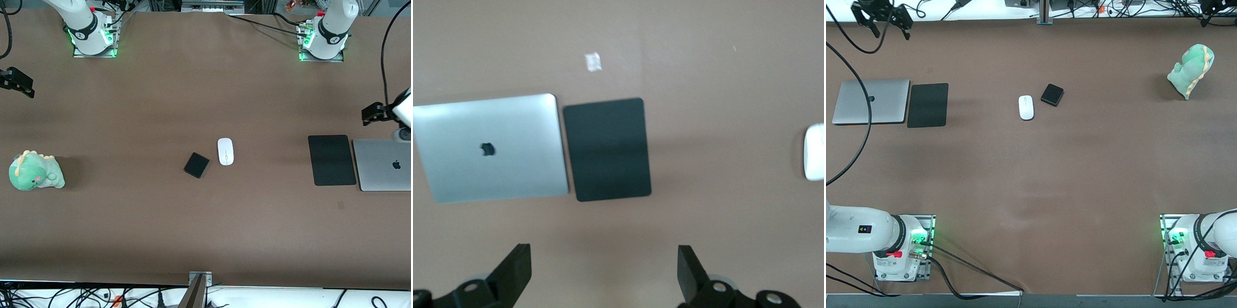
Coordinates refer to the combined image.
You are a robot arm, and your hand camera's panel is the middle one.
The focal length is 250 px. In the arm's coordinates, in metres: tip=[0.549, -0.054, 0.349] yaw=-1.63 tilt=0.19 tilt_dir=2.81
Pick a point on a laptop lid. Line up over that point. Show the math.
Laptop lid: pixel (489, 156)
Going straight down, the gripper lands at: (624, 141)
Offset right in the image ≈ -0.279 m
Offset up in the image ≈ -0.028 m
Image right, in the arm's axes = (cos(yaw), sin(yaw)) = (cos(-1.63), sin(-1.63)) = (-0.059, -0.998)
Image up, in the arm's axes = (-sin(yaw), cos(yaw)) = (0.998, -0.059)
Move = offset right × image right + offset up × image up = -0.279 × (-0.059, -0.998) + (-0.028) × (0.998, -0.059) = (-0.011, 0.280) m
New position = tip + move = (0.549, -0.054) + (-0.011, 0.280) = (0.538, 0.226) m
Distance to move = √((-0.011)² + 0.280²) = 0.280 m
Lined up before the move (within 0.02 m)? 0.280 ≥ 0.02, so no
